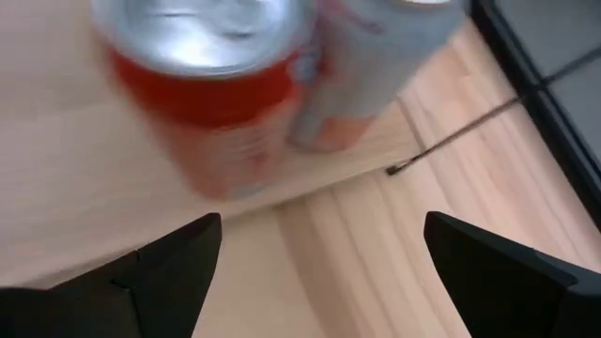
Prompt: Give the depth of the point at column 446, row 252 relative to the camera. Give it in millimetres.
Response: Somewhere near 93 millimetres.

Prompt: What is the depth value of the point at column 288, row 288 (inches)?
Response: The camera is 8.7 inches from the point at column 288, row 288.

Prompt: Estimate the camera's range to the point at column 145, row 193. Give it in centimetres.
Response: Estimated at 18.6 centimetres.

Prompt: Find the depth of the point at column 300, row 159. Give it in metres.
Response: 0.208 metres, roughly.

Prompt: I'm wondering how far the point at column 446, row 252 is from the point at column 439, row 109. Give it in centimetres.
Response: ~23.3 centimetres

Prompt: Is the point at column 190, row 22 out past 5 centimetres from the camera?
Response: yep

